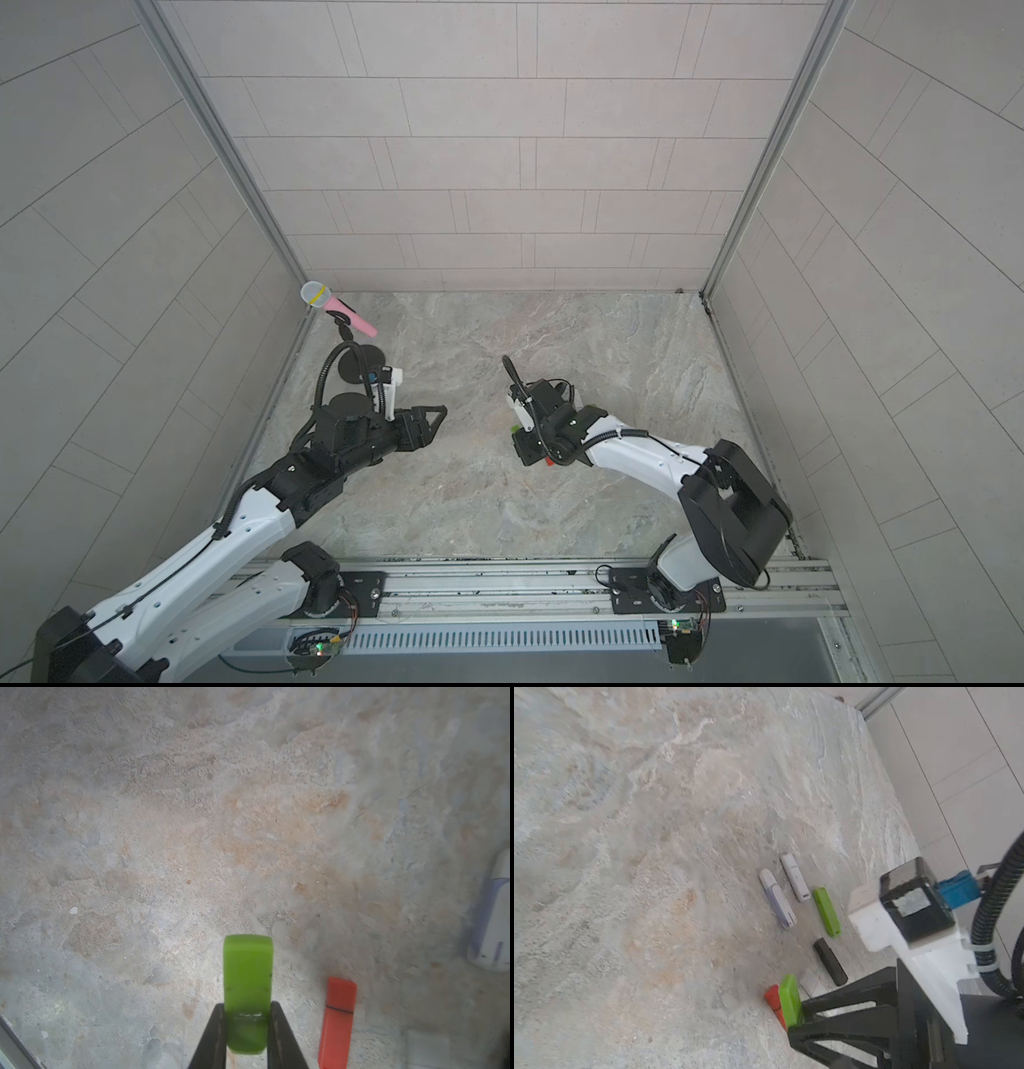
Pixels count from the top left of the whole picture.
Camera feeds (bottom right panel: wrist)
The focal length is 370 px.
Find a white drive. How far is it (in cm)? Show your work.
Location: (795, 878)
Edges: (785, 854), (805, 900)
Apparent size = √((805 - 785)² + (900 - 854)²) = 50 px
Real size ≈ 5.5 cm
Depth = focal length × real size / apparent size = 370 × 5.5 / 50 = 40.7 cm
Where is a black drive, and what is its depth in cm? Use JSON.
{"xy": [830, 963], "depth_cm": 40.5}
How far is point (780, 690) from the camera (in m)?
0.60
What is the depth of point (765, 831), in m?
0.43
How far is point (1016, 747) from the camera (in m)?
0.62
